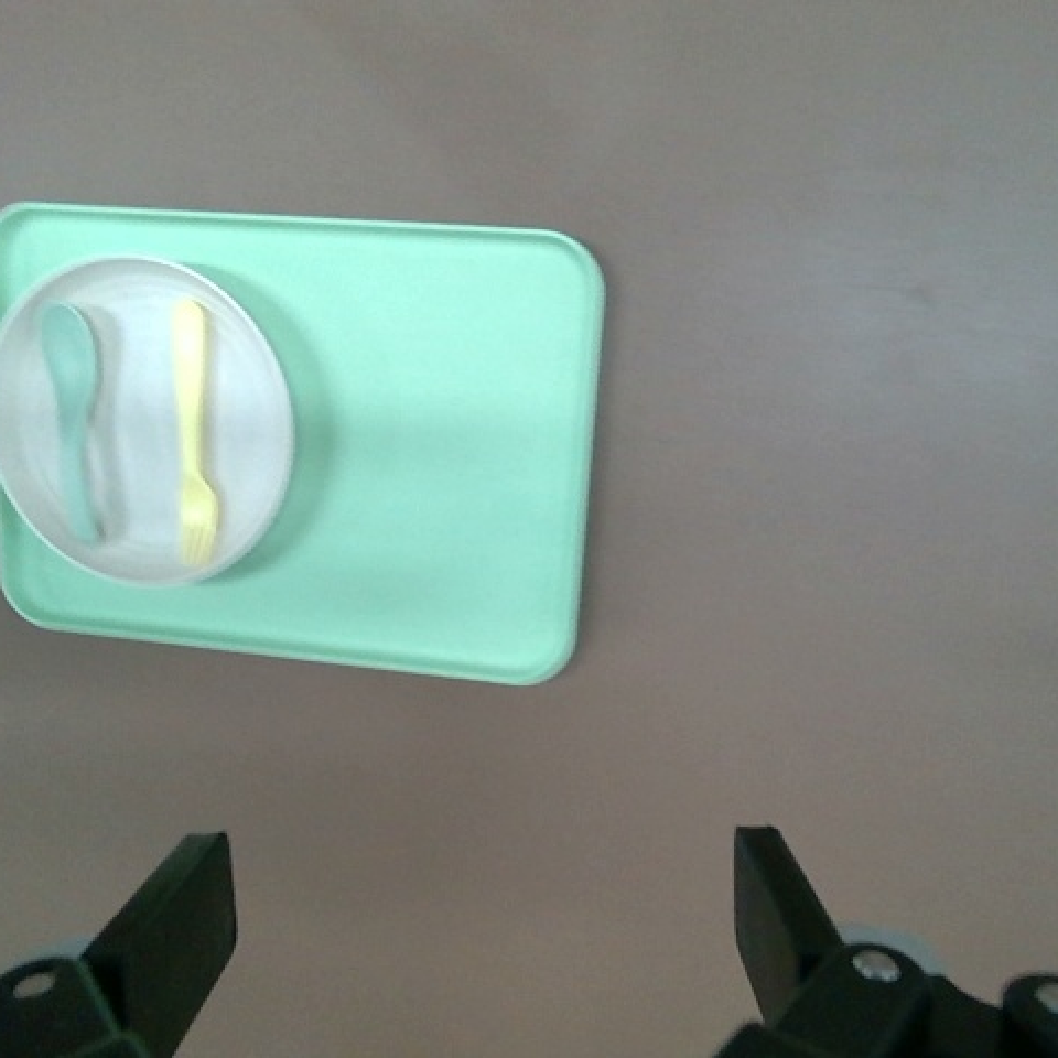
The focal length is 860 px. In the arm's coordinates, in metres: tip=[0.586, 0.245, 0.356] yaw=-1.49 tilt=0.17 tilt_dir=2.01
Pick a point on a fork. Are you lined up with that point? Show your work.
Fork: pixel (199, 505)
Spot straight below the gripper: (610, 529)
Gap right in the picture ≈ -0.253 m
Gap up in the picture ≈ 0.015 m
Picture right, in the arm's axes = (cos(yaw), sin(yaw)) = (cos(-1.49), sin(-1.49)) = (0.081, -0.997)
Picture up, in the arm's axes = (-sin(yaw), cos(yaw)) = (0.997, 0.081)
Move = gap right × picture right + gap up × picture up = -0.253 × (0.081, -0.997) + 0.015 × (0.997, 0.081) = (-0.006, 0.253) m
Target = tip + move = (0.586, 0.245) + (-0.006, 0.253) = (0.580, 0.498) m
Length of the move = √((-0.006)² + 0.253²) = 0.253 m
Lined up (within 0.02 m)? 0.253 ≥ 0.02, so no
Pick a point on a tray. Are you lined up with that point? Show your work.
Tray: pixel (435, 347)
Spot straight below the gripper: (610, 529)
Gap right in the picture ≈ -0.101 m
Gap up in the picture ≈ 0.107 m
Picture right, in the arm's axes = (cos(yaw), sin(yaw)) = (cos(-1.49), sin(-1.49)) = (0.081, -0.997)
Picture up, in the arm's axes = (-sin(yaw), cos(yaw)) = (0.997, 0.081)
Move = gap right × picture right + gap up × picture up = -0.101 × (0.081, -0.997) + 0.107 × (0.997, 0.081) = (0.098, 0.109) m
Target = tip + move = (0.586, 0.245) + (0.098, 0.109) = (0.684, 0.354) m
Length of the move = √(0.098² + 0.109²) = 0.147 m
Lined up (within 0.02 m)? 0.147 ≥ 0.02, so no
